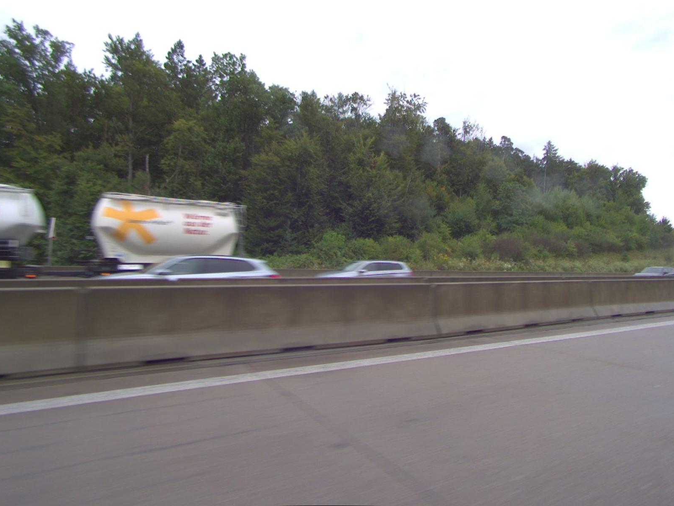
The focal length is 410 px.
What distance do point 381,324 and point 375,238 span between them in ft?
145

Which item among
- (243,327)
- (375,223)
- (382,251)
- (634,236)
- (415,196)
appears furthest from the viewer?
(634,236)

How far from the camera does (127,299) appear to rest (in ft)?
18.3

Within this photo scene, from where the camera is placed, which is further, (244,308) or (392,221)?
(392,221)

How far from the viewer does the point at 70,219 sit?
14.5m

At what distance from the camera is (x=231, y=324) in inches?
246

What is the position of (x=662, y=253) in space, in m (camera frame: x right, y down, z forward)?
(57.28, 0.12, 73.74)

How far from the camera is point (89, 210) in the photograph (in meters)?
15.4

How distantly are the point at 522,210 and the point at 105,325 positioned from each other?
75.9 meters

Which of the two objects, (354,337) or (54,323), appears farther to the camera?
(354,337)

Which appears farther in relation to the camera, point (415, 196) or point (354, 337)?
point (415, 196)

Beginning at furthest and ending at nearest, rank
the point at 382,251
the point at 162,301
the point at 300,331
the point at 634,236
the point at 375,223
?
the point at 634,236 > the point at 375,223 > the point at 382,251 > the point at 300,331 > the point at 162,301

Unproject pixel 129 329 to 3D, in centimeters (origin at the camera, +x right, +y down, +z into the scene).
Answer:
(-282, 99, 557)

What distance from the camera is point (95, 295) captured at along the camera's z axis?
5.37m

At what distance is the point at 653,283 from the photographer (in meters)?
13.8

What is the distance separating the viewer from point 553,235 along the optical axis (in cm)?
5455

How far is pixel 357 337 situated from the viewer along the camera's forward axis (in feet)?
23.7

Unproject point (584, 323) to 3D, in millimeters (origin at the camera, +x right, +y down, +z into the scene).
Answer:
(5797, 1579, 9773)

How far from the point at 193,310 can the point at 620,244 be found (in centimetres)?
8184

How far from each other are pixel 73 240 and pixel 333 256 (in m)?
26.7

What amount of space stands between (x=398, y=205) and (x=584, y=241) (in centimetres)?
2549

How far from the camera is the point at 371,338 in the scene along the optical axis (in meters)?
7.38

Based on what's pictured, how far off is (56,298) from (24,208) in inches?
448
